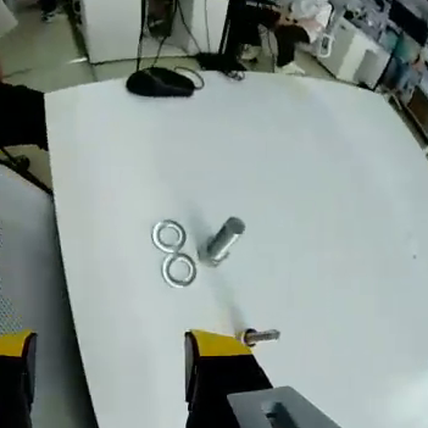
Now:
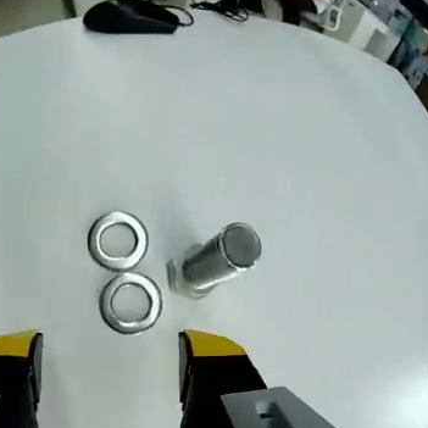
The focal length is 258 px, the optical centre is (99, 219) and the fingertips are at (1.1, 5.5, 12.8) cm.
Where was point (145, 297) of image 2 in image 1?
[187, 267]
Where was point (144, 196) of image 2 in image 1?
[181, 211]
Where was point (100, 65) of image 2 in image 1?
[144, 123]
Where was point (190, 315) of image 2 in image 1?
[212, 277]
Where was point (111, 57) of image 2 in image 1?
[151, 117]
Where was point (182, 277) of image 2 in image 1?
[206, 254]
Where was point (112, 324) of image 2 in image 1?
[168, 282]
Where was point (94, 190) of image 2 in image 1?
[148, 204]
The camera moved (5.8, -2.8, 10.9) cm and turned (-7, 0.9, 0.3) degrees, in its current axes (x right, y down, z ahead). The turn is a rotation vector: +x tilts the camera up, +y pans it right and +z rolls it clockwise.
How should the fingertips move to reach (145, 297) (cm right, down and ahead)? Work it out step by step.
Match in image 1: (187, 267)
Lens distortion: small
Corrected for the turn = (187, 267) rotated by (7, -0.9, -0.3) degrees = (181, 234)
Shift in y = 234 - 297 = -63 px
Pixels from centre = 234 - 219 = 15 px
Depth = (focal length × move down - pixels from centre × move ahead) / shift = (258 × (-2.8) - 15 × 10.9) / (-63) = (-722.4 - 163.5) / (-63) = -885.9 / (-63) = 14.1 cm
Right of the camera ≈ 2.7 cm
Down from the camera ≈ 4.5 cm
From the fingertips = (right, down, depth) - fingertips = (2.7, 4.5, 14.1) - (1.1, 5.5, 12.8) = (1.6, -1.0, 1.3) cm
Between the fingers? maybe
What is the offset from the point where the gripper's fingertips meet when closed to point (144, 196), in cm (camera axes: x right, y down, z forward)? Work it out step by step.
Match in image 1: (181, 211)
Lens distortion: too large to triangulate
Estimated depth ≈ 16.7 cm
Right of the camera = (x - centre x) × depth / focal length = (144 - 99) × 16.7 / 258 = 2.9 cm
Down from the camera = (y - centre y) × depth / focal length = (196 - 219) × 16.7 / 258 = -1.5 cm
From the fingertips = (right, down, depth) - fingertips = (2.9, -1.5, 16.7) - (1.1, 5.5, 12.8) = (1.8, -7.0, 3.9) cm
Between the fingers? no
